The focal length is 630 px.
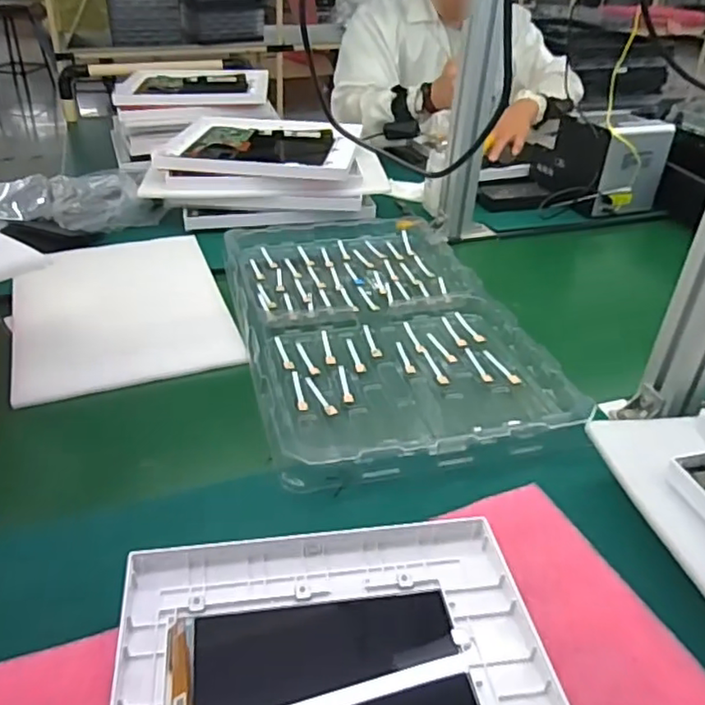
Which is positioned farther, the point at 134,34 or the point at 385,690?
the point at 134,34

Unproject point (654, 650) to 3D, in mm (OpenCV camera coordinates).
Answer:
(190, 188, 431)

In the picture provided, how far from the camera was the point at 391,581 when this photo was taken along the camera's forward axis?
1.455 feet

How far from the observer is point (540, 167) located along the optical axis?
3.740 ft

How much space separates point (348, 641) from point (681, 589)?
24.56 inches

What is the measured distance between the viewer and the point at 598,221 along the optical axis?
41.84 inches

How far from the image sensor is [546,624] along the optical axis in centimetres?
44.4

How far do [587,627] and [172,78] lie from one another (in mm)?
1279

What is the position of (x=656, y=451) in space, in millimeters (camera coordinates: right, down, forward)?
(254, 81, 559)

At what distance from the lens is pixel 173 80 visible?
1.30 meters

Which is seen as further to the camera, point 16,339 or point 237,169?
point 237,169

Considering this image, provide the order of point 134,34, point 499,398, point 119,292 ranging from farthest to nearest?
1. point 134,34
2. point 119,292
3. point 499,398

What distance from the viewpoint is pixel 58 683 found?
38.2 centimetres

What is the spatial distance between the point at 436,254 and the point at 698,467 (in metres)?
0.46

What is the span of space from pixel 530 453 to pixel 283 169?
1.861ft

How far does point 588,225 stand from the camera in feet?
3.52

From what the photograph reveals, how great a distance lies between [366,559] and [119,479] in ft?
1.31

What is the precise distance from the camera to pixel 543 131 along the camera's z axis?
51.28 inches

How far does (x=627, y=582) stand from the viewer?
1.554 ft

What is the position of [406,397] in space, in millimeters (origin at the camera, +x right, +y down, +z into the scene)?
(53, 44, 648)

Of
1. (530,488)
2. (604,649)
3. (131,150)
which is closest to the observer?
(604,649)

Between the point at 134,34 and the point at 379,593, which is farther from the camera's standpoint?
the point at 134,34

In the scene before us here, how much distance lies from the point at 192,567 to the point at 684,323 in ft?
1.55
